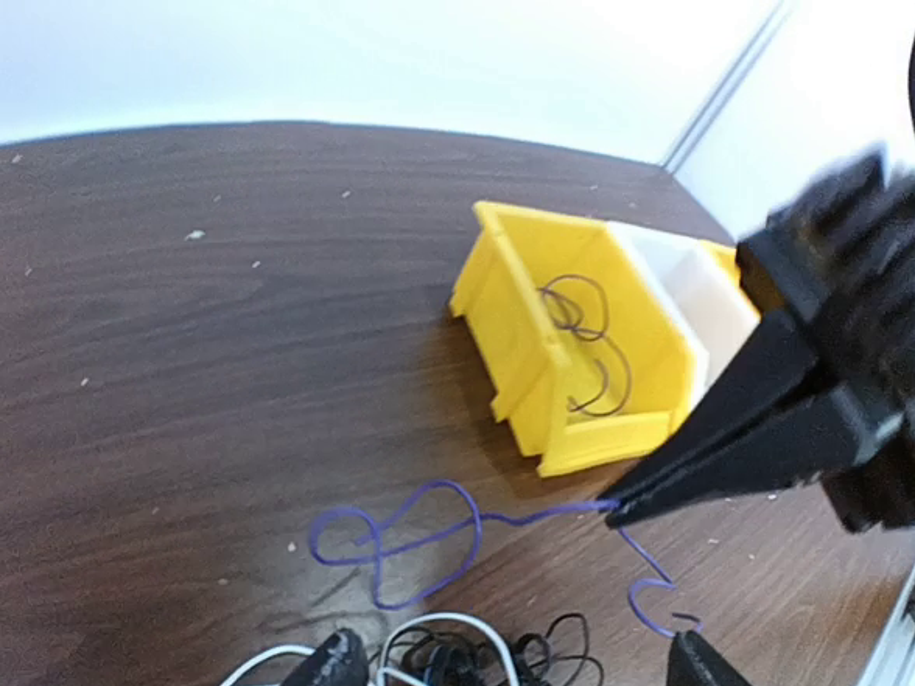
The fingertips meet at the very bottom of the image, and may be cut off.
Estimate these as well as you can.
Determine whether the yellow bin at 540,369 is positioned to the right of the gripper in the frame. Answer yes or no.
yes
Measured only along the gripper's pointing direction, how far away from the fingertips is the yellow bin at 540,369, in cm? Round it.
It's 21 centimetres.
